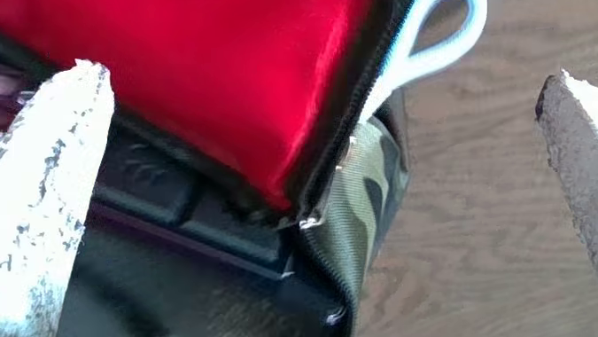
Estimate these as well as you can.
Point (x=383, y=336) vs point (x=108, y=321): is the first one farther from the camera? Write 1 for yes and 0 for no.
1
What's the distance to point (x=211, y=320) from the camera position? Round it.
Approximately 24 cm.
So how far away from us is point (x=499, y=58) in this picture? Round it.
Approximately 29 cm.
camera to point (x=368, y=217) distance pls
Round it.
Approximately 27 cm.
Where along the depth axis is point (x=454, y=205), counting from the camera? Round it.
Approximately 36 cm.
